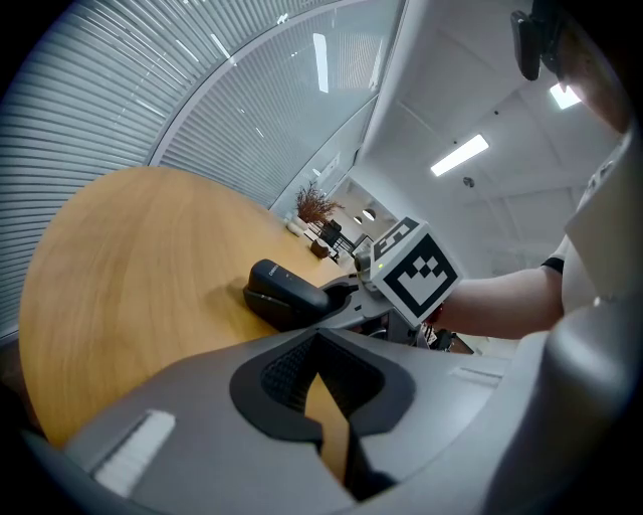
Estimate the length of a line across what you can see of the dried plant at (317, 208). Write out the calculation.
Actual size ≈ 19.3 cm
Endpoints: (299, 192), (328, 218)
Size in pixels = √((328 - 299)² + (218 - 192)²) = 39 px
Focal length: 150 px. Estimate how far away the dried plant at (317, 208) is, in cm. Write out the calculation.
Distance = focal length × actual size / size in pixels = 150 × 19.3 / 39 = 74.2 cm
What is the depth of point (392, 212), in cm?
348.8
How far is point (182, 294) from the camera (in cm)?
10.9
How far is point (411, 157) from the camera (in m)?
2.71
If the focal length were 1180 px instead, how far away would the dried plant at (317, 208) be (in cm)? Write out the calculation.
Distance = focal length × actual size / size in pixels = 1180 × 19.3 / 39 = 583.9 cm
